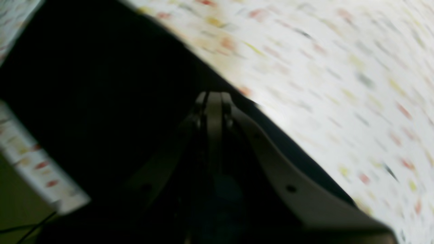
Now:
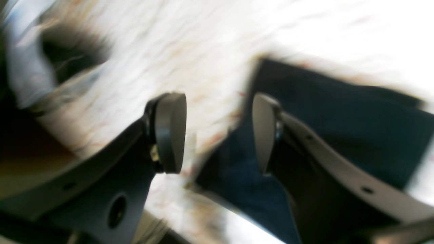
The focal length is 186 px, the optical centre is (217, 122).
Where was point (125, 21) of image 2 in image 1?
out of view
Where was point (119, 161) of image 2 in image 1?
on the gripper
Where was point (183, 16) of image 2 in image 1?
out of view
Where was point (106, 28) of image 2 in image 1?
out of view
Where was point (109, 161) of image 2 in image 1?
on the gripper
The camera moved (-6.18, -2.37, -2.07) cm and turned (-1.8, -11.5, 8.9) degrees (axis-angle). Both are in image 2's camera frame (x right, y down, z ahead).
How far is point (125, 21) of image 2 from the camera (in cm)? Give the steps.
Same point in image 1: out of view, so can't triangulate
Depth ≈ 29.7 cm
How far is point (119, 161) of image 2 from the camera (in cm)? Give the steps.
Same point in image 1: it moves with the camera, so can't triangulate
Depth ≈ 6.5 cm
